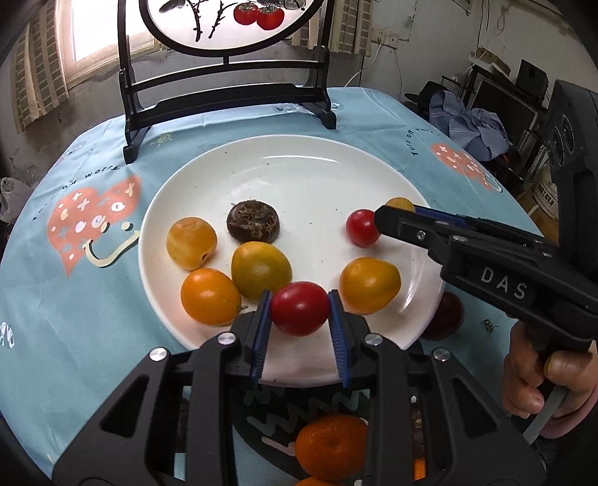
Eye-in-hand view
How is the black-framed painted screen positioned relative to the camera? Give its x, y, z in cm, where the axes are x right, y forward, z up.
[-12.9, 32.4, 24.6]
